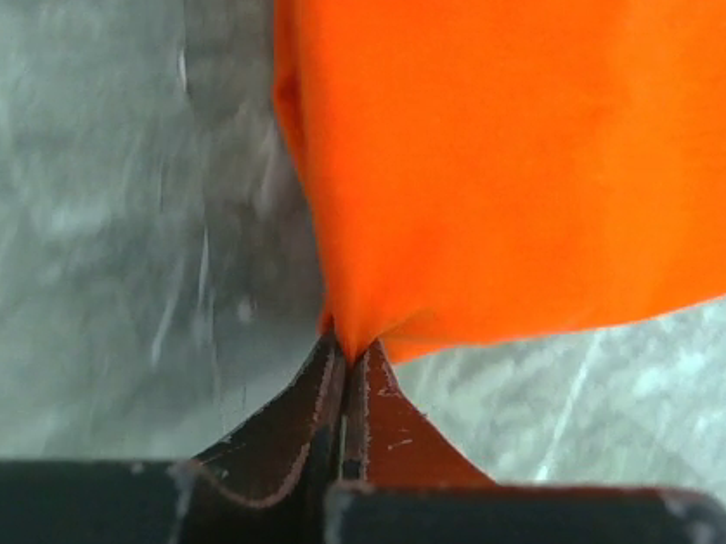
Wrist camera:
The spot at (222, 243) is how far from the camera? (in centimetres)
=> about 14.9cm
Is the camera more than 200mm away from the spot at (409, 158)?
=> no
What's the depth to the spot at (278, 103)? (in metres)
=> about 0.142m
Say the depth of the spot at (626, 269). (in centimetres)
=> about 18.1cm
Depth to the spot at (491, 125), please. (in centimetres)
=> about 14.9cm
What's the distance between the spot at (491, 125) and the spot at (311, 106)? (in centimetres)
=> about 4.3cm
